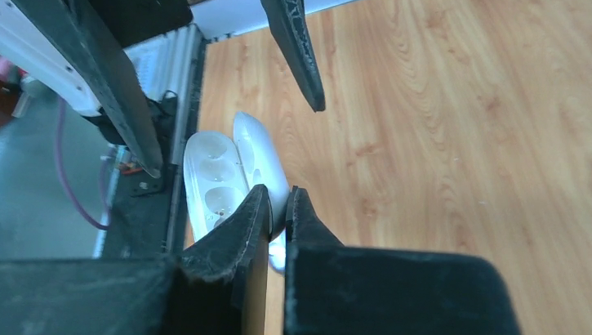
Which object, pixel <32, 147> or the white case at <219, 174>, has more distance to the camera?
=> Pixel <32, 147>.
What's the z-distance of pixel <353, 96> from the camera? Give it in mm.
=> 556 millimeters.
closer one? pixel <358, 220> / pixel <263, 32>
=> Pixel <358, 220>.
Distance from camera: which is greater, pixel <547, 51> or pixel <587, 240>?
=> Pixel <547, 51>.
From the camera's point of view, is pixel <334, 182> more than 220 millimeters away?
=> Yes.
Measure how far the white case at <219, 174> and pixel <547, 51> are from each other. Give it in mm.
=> 542 millimeters.
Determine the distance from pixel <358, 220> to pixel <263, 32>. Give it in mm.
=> 433 millimeters.
